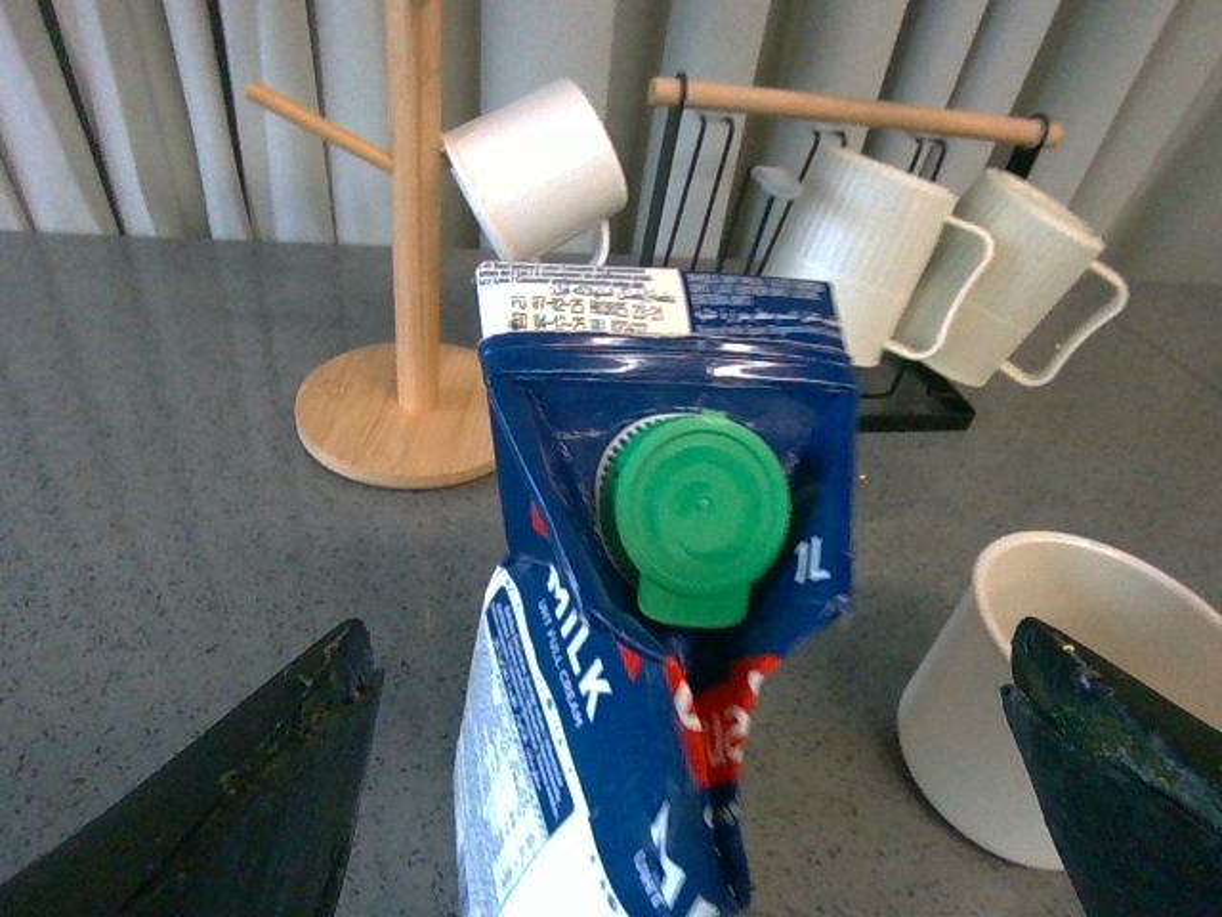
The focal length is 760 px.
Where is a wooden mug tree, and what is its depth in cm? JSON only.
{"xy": [392, 415], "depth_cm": 40.4}
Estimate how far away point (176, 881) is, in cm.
6.0
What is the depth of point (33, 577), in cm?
30.3
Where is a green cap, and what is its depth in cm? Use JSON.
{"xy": [697, 511], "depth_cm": 12.0}
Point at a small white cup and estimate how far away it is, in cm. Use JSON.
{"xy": [537, 163], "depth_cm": 33.1}
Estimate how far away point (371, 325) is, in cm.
50.0
